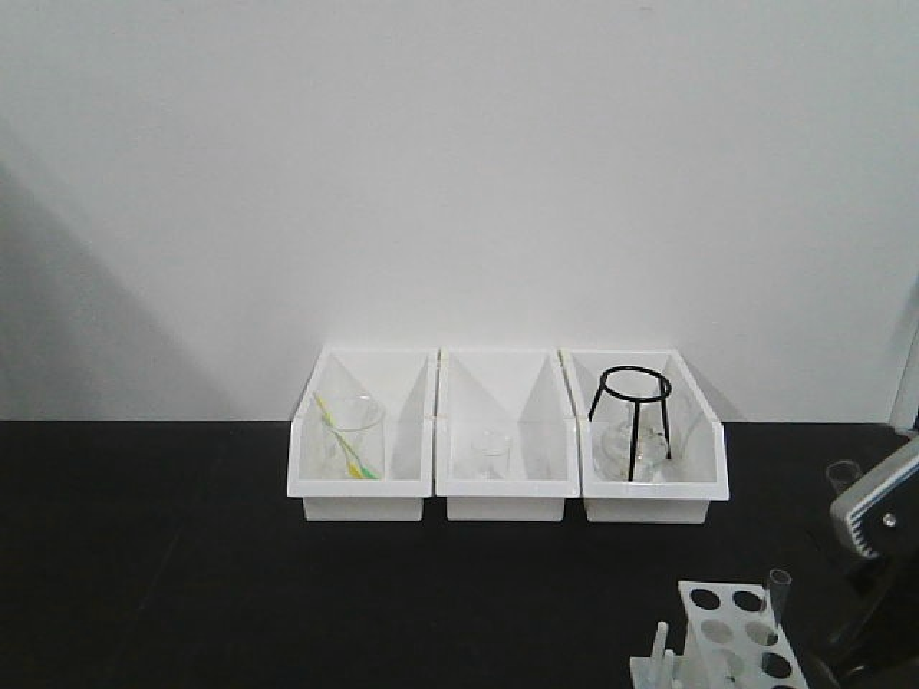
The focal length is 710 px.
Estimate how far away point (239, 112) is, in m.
0.820
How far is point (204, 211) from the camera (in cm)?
86.8
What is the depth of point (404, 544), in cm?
76.6
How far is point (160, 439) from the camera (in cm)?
94.3
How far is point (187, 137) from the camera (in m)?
0.838
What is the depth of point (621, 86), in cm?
80.2
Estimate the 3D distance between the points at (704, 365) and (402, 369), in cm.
40.5
